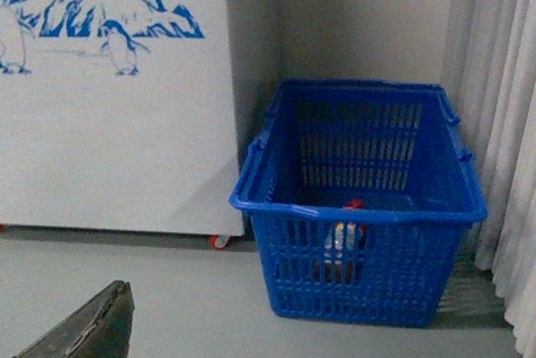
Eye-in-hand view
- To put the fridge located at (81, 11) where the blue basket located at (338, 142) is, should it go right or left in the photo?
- Right
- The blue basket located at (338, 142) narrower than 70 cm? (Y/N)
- Y
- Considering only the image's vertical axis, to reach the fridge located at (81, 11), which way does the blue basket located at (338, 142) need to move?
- Up
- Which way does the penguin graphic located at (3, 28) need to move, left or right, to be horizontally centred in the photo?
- Right
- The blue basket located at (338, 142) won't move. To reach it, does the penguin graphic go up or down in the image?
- Down
